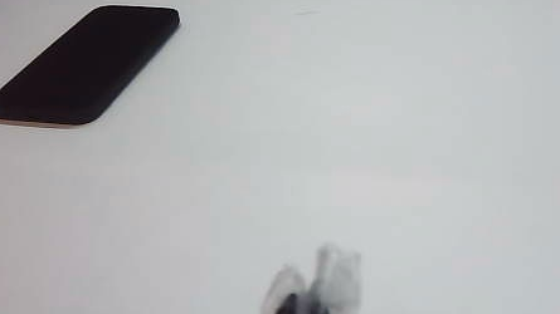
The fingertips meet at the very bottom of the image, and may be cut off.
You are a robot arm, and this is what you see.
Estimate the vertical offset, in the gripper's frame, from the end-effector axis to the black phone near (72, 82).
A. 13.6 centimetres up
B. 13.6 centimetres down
B
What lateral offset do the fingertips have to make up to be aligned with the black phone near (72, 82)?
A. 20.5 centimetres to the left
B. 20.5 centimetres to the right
A
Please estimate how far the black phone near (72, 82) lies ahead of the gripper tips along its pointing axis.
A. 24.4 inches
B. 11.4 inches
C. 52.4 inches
B
